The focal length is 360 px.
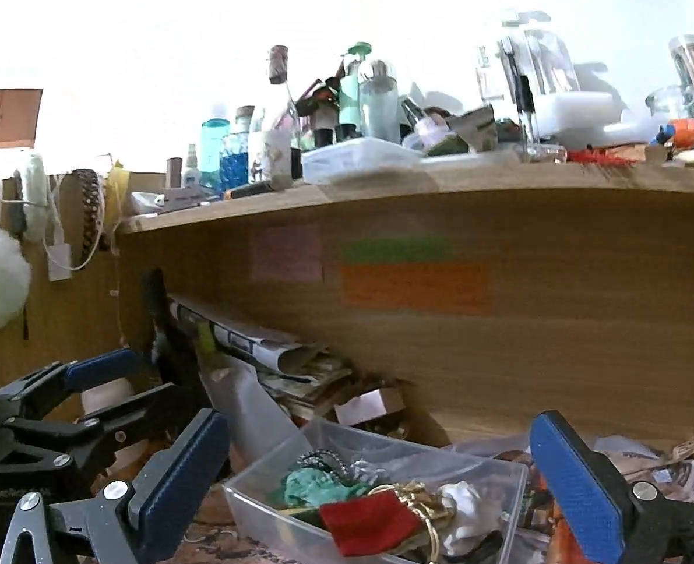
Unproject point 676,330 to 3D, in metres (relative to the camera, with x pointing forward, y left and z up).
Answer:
(0.286, -0.382, -0.046)

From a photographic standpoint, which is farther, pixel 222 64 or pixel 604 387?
pixel 222 64

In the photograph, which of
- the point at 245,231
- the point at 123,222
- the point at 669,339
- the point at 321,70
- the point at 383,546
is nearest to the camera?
the point at 383,546

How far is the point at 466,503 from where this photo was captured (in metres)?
0.249

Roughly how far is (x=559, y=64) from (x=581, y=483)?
1.335 ft

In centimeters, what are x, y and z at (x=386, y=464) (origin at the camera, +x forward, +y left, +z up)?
(39.2, -4.5, -21.9)

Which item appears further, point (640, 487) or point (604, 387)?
point (604, 387)

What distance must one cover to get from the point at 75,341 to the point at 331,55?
56.3cm

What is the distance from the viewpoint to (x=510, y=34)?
302 millimetres

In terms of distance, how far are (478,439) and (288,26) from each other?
0.747m

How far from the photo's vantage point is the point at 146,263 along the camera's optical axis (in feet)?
1.605

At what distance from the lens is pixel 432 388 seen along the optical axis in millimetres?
462

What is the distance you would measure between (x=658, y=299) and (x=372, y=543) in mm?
394

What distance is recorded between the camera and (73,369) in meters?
0.175

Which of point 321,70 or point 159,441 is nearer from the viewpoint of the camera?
point 159,441

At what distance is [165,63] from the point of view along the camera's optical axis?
690mm

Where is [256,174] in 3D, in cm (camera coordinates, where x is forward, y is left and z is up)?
(32.1, 8.5, 10.1)

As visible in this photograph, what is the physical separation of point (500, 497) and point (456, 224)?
1.081ft

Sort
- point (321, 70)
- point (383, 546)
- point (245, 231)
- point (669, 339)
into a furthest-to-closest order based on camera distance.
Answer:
1. point (245, 231)
2. point (321, 70)
3. point (669, 339)
4. point (383, 546)

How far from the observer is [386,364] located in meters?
0.493

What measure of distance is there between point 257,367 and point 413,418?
0.231 meters

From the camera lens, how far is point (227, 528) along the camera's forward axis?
0.314m

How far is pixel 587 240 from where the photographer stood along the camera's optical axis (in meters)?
0.338
